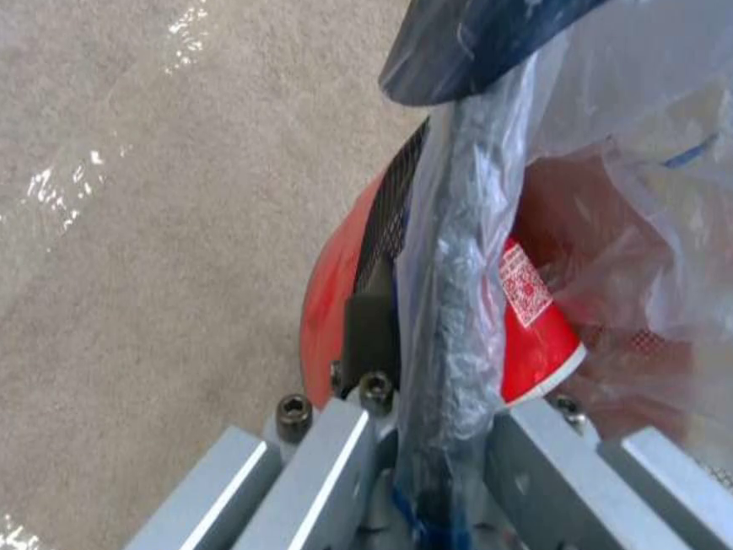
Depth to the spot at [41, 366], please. 318 millimeters.
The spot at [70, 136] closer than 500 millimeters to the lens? Yes.
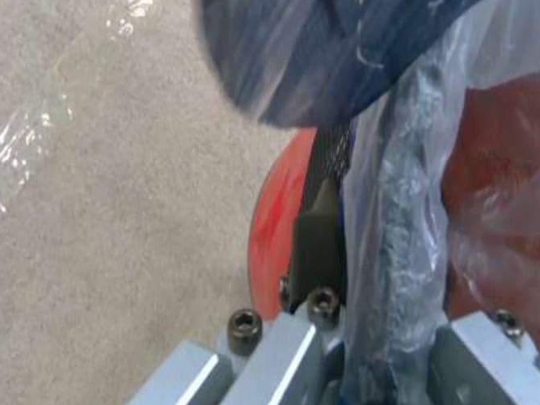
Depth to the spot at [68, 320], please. 373 millimeters.
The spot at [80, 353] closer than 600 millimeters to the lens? Yes.
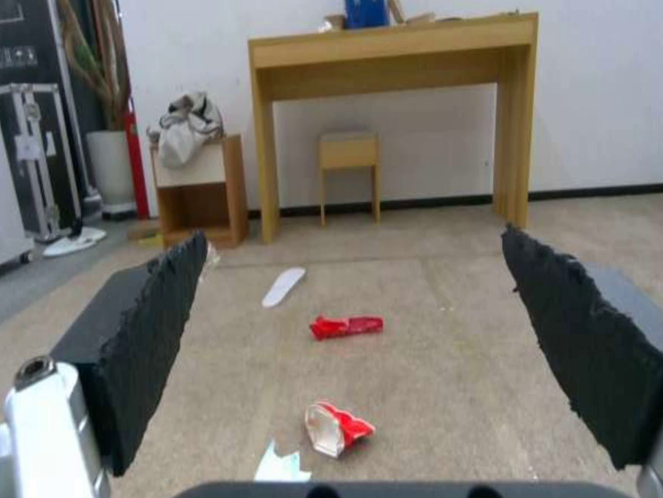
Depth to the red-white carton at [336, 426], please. 771 millimeters.
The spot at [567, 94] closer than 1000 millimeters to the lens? No.
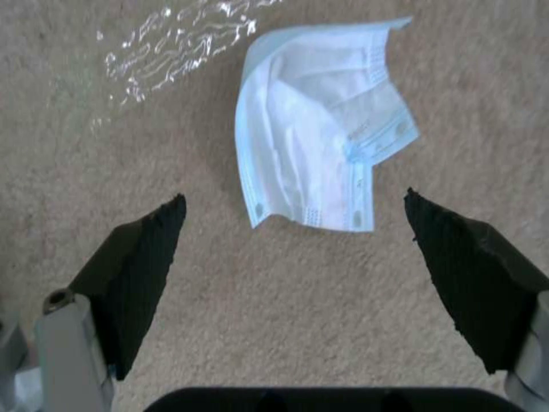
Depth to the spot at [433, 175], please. 203 millimeters.
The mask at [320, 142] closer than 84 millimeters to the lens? No.
